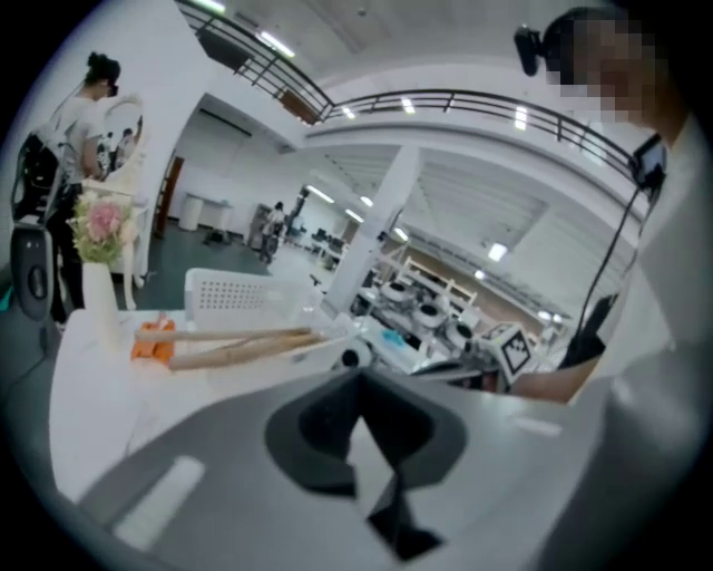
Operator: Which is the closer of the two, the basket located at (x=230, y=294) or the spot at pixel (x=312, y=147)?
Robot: The basket located at (x=230, y=294).
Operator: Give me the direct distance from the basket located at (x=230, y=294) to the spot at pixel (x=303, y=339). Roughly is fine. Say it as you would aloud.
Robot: Twenty-four centimetres.
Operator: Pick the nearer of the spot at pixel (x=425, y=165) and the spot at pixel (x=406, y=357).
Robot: The spot at pixel (x=406, y=357).
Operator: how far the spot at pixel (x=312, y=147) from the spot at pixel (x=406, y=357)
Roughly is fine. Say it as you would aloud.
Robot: Three hundred sixty centimetres.
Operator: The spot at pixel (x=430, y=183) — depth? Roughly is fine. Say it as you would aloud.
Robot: Two hundred thirty-five centimetres.
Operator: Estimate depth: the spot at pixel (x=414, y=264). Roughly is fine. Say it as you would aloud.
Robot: Six hundred fifty centimetres.
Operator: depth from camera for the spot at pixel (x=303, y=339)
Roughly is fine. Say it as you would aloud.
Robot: Twenty-eight centimetres.
